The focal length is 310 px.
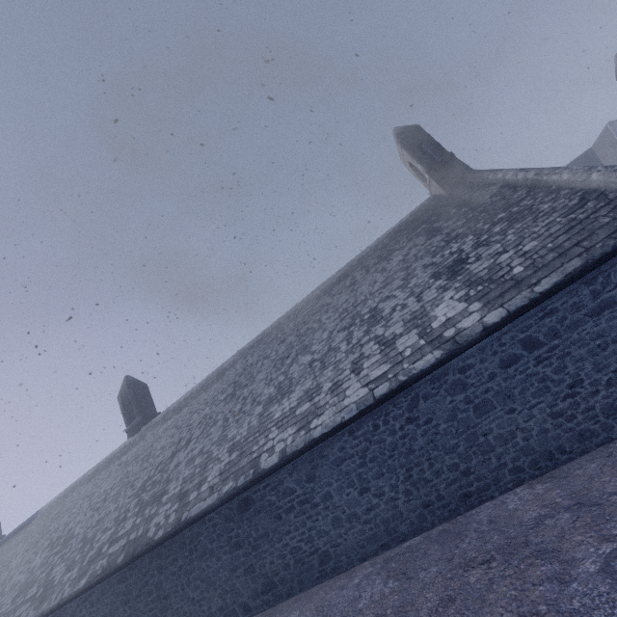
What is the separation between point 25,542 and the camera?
19219 millimetres

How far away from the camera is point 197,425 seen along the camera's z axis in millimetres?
14039

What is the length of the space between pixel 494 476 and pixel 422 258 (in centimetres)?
676

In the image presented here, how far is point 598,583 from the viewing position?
3.36 metres

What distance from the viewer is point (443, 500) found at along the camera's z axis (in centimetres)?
677

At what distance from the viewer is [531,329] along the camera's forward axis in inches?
259

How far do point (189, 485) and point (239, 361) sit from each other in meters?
6.88

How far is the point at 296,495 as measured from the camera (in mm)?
8148

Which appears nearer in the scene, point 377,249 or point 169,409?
point 377,249

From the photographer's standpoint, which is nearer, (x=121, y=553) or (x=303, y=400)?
(x=303, y=400)

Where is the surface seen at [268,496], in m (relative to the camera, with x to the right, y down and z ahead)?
(-1.10, 5.15, 8.47)

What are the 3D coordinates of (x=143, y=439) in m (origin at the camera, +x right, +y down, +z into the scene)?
(-10.08, 7.97, 18.81)

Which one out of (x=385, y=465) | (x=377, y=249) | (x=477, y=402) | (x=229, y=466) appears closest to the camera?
(x=477, y=402)

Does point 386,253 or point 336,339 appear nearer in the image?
point 336,339

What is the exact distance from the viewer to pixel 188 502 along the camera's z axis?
9883 mm

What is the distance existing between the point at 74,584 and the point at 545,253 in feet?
60.0

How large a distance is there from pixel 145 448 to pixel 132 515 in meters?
5.79

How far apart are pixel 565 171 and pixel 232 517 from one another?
1337cm

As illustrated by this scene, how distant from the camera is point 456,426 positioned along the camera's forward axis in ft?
22.6

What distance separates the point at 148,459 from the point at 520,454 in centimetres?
1591

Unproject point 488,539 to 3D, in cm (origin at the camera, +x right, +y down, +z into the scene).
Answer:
(306, 393, 525)

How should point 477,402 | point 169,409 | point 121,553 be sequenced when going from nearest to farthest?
point 477,402
point 121,553
point 169,409

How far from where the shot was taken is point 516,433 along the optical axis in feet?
21.1
